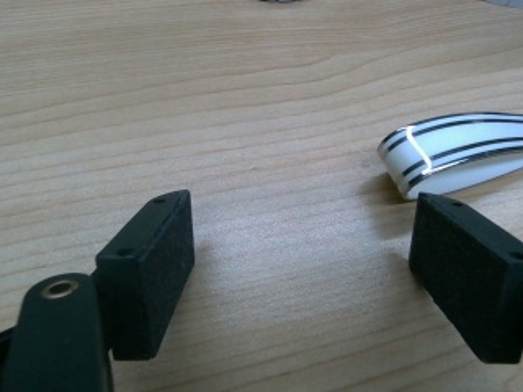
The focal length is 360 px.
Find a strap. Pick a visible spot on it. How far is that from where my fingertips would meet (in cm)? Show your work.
Where the fingertips would meet: at (300, 219), depth ≈ 11.4 cm
Strap: at (481, 147), depth ≈ 10.4 cm
Forward = object depth - fingertip depth = 10.4 - 11.4 = -1.0 cm
Right of the fingertips ≈ 5.3 cm
Down from the fingertips ≈ -2.2 cm
Total distance = √(forward² + right² + down²) = √((-1.0)² + 5.3² + (-2.2)²) = 5.8 cm
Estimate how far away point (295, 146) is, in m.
0.13
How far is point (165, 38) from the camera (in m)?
0.16
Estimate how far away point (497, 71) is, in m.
0.15
